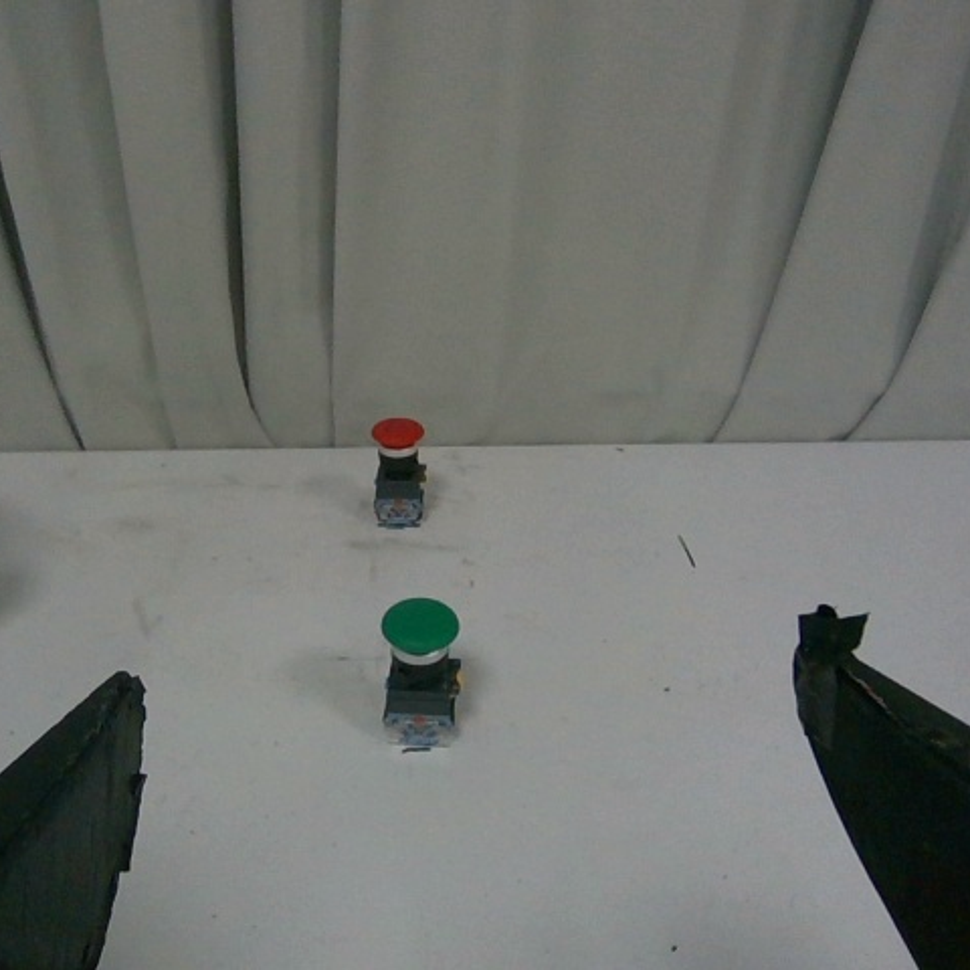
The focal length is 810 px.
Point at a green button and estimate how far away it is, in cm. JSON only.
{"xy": [421, 627], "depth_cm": 39.1}
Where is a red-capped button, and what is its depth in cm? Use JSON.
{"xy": [395, 433], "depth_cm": 58.0}
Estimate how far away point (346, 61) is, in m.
0.530
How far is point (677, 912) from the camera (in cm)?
34.4
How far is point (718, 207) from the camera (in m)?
0.589
